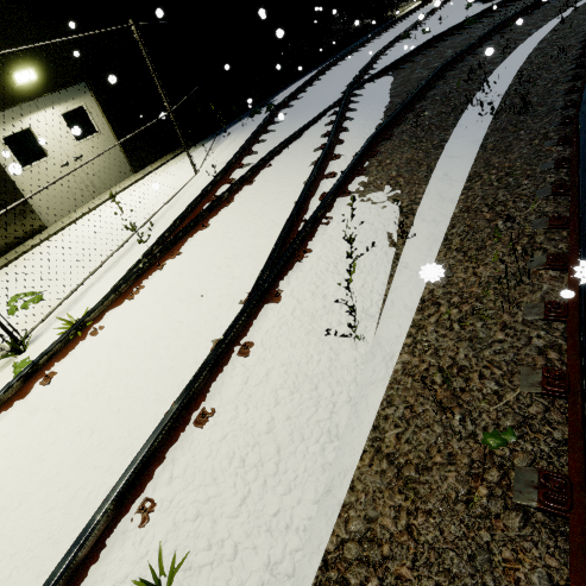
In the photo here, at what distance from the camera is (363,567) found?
203 centimetres

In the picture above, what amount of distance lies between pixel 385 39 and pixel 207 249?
1779 cm

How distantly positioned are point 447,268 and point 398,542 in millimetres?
2522

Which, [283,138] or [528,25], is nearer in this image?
[283,138]

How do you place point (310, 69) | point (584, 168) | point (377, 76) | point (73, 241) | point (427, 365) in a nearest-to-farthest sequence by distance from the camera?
point (427, 365), point (584, 168), point (73, 241), point (377, 76), point (310, 69)

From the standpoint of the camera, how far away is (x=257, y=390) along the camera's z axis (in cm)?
302

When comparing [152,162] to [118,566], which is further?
[152,162]

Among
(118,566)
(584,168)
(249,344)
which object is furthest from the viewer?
(584,168)

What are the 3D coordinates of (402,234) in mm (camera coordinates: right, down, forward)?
(1217, -654, 4312)

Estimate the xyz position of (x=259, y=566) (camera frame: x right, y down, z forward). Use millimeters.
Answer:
(-188, 1510, 2103)

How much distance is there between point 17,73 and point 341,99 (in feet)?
24.1

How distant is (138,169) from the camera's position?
10.9m

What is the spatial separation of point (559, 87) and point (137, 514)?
330 inches

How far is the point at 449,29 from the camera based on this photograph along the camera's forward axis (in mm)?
13501

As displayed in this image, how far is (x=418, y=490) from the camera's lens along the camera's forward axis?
2.23 meters

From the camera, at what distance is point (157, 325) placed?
413 centimetres

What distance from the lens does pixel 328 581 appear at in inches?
80.1

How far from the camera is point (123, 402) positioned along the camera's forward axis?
3.32 metres

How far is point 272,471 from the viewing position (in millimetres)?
2498

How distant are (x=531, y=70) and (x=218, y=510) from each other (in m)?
9.76

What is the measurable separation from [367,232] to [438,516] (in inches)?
124

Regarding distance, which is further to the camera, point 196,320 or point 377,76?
point 377,76

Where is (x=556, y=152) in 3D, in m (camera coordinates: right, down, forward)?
(3.21, -1.71, 4.77)
